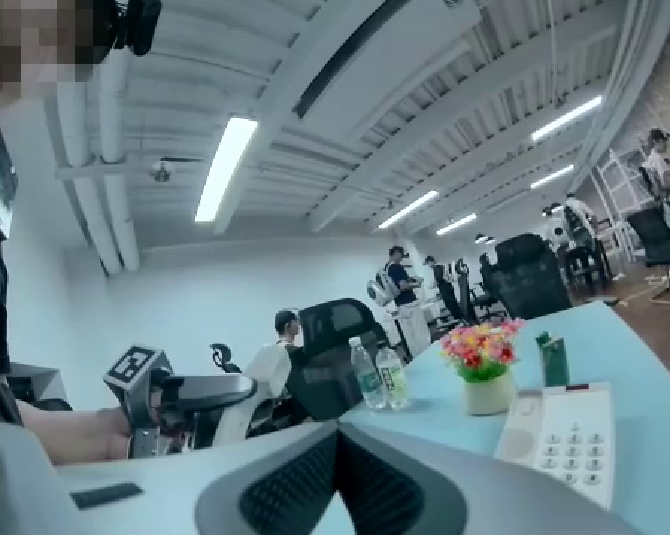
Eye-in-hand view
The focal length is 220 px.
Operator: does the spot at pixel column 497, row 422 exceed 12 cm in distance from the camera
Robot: yep
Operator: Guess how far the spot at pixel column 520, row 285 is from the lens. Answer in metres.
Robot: Roughly 1.14 m from the viewpoint.
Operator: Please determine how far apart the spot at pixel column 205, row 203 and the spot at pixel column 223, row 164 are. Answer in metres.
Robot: It's about 0.51 m.
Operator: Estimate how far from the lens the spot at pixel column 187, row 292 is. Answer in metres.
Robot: Roughly 2.75 m from the viewpoint.
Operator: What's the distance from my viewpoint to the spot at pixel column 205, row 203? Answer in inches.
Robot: Estimated at 77 in.
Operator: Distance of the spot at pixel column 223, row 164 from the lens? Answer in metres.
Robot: About 1.63 m.
